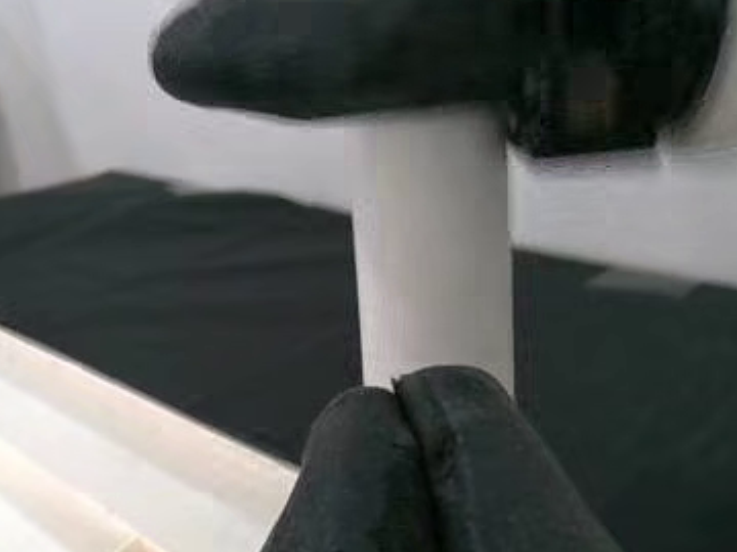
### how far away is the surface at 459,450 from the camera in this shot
7 cm

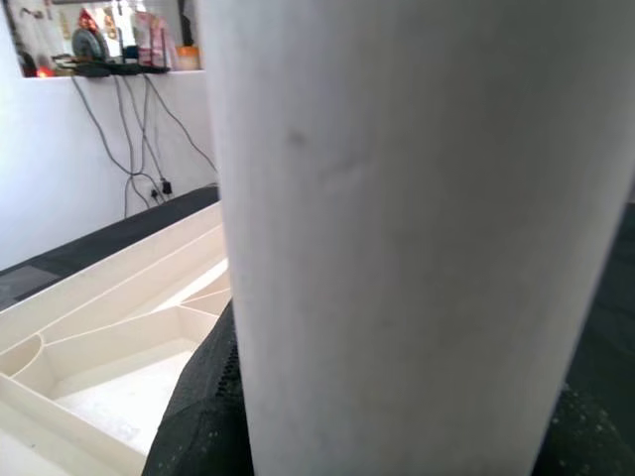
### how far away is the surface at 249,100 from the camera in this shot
4 cm

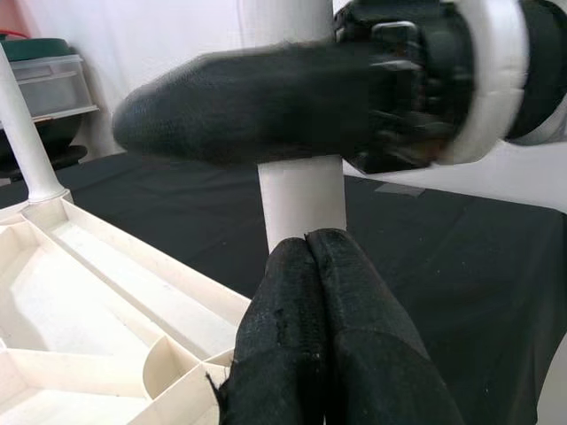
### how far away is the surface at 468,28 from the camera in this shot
10 cm

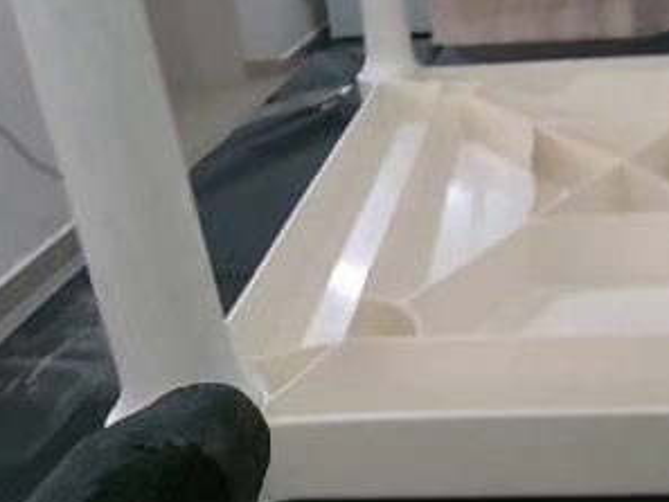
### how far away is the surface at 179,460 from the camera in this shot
8 cm

